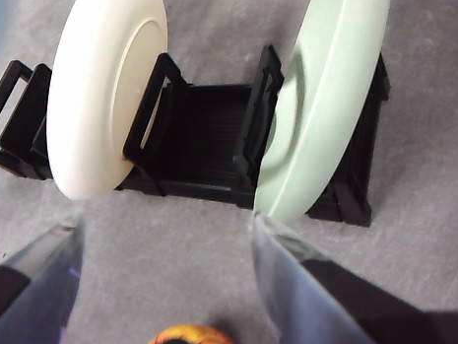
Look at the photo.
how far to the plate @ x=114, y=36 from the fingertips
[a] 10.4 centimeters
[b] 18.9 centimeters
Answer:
[b] 18.9 centimeters
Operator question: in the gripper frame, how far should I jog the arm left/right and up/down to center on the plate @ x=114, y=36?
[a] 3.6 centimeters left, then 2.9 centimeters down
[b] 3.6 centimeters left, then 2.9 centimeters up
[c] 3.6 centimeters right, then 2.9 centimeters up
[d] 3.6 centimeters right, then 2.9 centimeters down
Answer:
[b] 3.6 centimeters left, then 2.9 centimeters up
